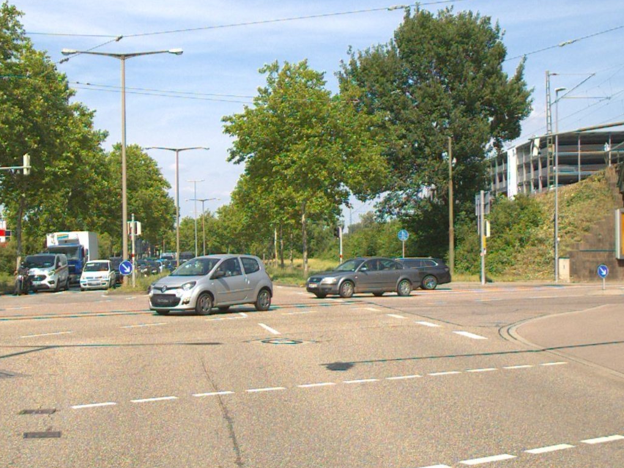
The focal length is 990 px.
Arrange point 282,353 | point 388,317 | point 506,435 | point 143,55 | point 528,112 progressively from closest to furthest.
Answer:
point 506,435 → point 282,353 → point 388,317 → point 143,55 → point 528,112

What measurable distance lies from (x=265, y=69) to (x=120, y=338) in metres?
44.7

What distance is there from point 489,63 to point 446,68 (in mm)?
4182

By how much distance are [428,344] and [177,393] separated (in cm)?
661

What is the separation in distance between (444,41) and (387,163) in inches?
323

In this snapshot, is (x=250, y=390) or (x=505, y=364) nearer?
(x=250, y=390)

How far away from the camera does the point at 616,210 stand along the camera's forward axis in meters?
59.4

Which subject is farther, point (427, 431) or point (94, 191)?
point (94, 191)

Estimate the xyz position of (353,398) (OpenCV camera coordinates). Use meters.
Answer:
(0.43, 1.63, 10.32)

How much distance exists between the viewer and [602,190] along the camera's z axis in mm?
61511

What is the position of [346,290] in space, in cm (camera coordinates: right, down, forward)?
(124, 194, 3579)

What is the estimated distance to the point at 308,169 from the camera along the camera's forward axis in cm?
5639

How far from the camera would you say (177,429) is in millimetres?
8322

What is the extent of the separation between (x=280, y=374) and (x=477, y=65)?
5727 cm

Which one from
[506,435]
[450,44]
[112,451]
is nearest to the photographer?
[112,451]

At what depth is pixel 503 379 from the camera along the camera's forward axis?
11795 mm

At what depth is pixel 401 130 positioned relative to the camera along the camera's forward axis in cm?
5983

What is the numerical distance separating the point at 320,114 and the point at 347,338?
40.7 m

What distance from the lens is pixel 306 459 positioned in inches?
287

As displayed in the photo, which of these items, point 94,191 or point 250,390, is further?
point 94,191

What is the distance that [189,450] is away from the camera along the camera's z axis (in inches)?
295

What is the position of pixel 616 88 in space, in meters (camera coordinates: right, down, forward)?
(3.81, -1.73, 12.59)

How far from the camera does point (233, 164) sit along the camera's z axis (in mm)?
60078
